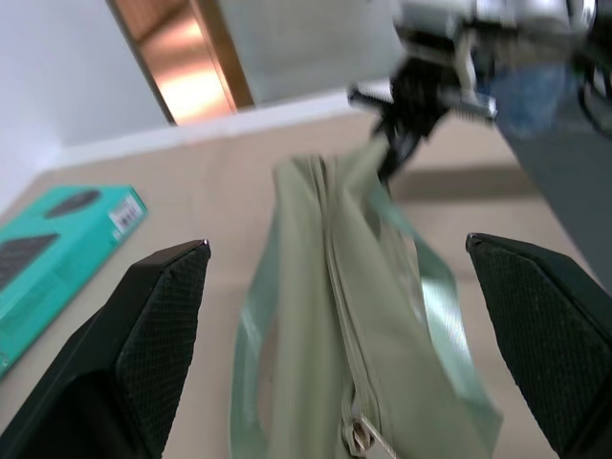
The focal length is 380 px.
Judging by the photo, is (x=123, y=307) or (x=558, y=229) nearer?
(x=123, y=307)

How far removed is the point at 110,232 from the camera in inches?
17.76

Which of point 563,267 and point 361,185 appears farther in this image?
point 361,185

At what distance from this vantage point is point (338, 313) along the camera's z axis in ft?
0.57

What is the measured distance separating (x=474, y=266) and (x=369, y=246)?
3.11 inches

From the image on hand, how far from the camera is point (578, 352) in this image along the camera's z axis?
0.206ft

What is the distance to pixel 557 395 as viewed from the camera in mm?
67

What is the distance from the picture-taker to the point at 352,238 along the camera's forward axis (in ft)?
0.62

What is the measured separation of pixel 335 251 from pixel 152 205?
405 millimetres

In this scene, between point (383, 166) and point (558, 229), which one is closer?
point (383, 166)

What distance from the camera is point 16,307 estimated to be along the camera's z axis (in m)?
0.36

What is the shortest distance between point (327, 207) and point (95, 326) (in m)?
0.15

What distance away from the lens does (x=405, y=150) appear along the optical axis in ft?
0.88

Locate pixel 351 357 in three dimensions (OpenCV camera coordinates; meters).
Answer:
(0.019, 0.055, 0.161)

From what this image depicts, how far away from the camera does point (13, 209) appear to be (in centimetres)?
61.3

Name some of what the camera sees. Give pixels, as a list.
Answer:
- metal slider (362, 438)

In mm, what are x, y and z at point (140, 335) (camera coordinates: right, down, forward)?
(-28, 18, 62)

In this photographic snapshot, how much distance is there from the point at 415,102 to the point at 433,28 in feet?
0.17
